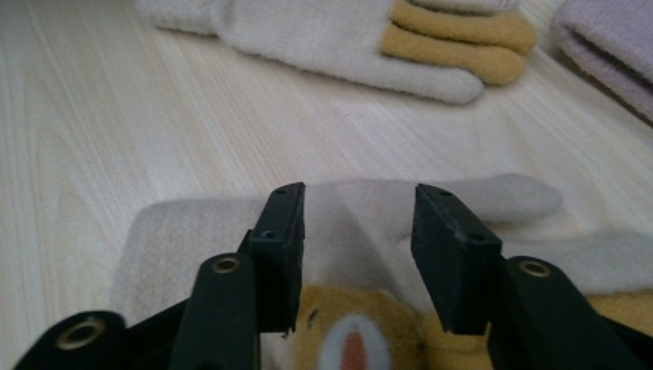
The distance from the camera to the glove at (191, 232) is 0.126 meters.
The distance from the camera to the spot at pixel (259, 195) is 0.145 meters.
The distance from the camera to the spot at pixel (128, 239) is 0.126 meters.
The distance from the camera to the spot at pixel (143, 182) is 0.152 meters.
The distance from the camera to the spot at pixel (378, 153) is 0.148 meters.
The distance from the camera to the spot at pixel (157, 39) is 0.186 meters.
